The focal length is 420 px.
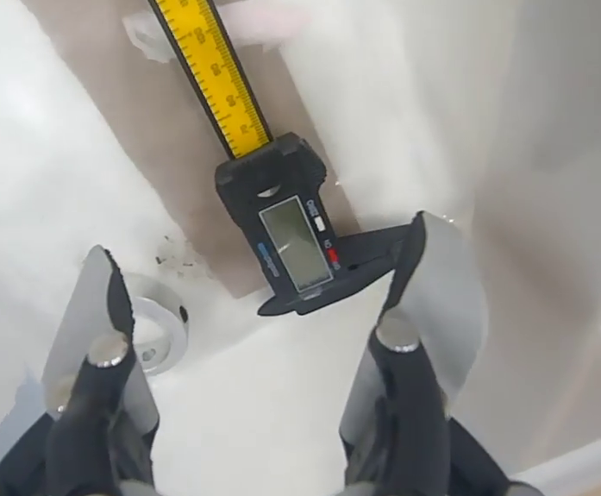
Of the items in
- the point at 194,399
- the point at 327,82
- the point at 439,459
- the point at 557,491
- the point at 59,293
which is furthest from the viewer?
the point at 194,399

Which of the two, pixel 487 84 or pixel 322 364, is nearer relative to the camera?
pixel 487 84

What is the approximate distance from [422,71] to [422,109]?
13 mm

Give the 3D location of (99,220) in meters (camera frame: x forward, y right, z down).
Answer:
(0.147, -0.075, -0.010)

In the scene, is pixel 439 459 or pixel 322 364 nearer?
pixel 439 459

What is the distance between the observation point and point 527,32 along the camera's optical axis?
0.447 feet

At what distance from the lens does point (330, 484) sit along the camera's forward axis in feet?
0.939

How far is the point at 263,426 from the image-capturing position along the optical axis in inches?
9.29

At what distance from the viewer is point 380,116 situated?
147 mm

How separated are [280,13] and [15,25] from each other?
78 mm

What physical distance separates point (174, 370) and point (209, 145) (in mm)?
115

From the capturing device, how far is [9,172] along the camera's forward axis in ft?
0.428

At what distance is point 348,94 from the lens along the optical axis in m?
0.140

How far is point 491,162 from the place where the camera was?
0.162 m

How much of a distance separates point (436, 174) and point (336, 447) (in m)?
0.183

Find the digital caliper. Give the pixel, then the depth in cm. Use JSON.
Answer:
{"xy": [290, 233], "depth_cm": 14.3}

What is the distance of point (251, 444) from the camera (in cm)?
24.4

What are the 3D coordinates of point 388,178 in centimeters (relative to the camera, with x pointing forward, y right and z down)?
(16.1, 3.3, -2.6)
